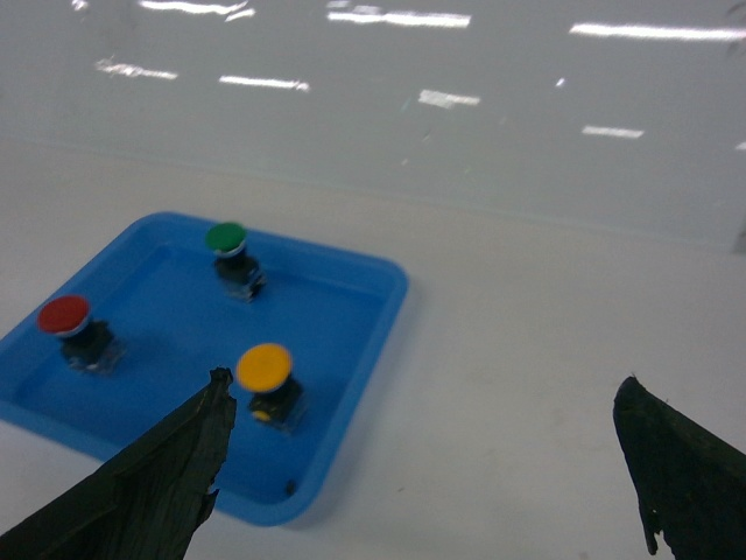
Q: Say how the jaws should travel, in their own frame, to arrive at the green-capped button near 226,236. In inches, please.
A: You'd move 6.0in to the left, 3.9in down and 12.4in forward.
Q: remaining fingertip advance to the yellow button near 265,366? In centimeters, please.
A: The yellow button near 265,366 is 17.8cm ahead.
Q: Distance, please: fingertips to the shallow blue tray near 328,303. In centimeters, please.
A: roughly 36.6cm
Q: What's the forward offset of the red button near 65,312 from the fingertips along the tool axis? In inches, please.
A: About 9.2in, forward only.
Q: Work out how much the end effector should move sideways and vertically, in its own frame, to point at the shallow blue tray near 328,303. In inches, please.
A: The in-plane displacement from the gripper axis to the shallow blue tray near 328,303 amounts to 2.5in to the left and 6.8in down.
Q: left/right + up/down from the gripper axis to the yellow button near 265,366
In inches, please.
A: Aligning the claw with the yellow button near 265,366 in gripper coordinates takes 3.5in to the left and 5.4in down.
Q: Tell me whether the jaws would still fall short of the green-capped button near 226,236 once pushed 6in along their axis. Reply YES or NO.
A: YES.
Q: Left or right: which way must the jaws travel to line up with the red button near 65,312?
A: Easy: left.
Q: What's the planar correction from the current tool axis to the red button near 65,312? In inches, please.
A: To line the gripper up with the red button near 65,312 in its own frame, it should move 10.3in to the left and 5.1in down.
